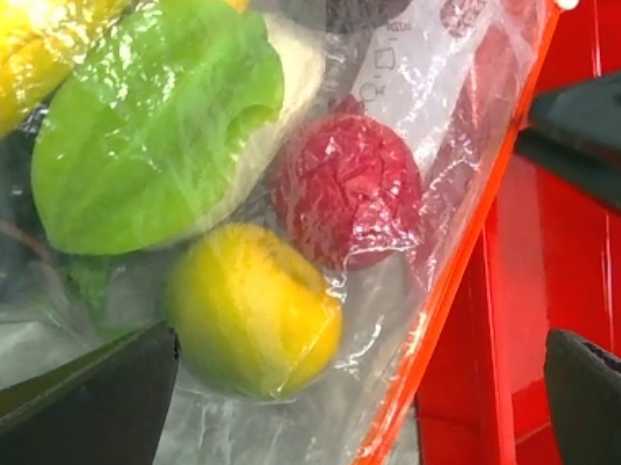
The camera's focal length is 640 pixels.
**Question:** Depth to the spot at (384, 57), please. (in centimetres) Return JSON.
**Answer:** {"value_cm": 23.1}

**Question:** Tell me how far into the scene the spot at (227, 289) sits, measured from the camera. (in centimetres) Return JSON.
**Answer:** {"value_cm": 20.8}

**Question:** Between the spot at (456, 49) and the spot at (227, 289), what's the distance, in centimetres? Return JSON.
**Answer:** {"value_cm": 12.3}

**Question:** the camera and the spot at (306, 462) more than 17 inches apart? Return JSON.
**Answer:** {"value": false}

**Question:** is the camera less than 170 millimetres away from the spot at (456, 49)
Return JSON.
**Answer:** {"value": false}

